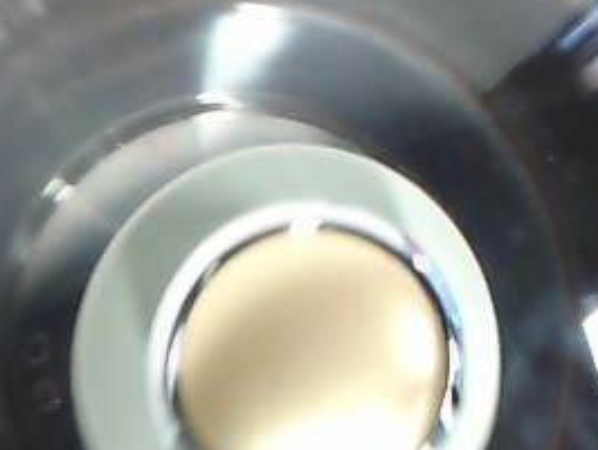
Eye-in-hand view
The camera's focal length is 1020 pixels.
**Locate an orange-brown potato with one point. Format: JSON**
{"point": null}

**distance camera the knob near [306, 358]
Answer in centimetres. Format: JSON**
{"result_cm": 14.6}

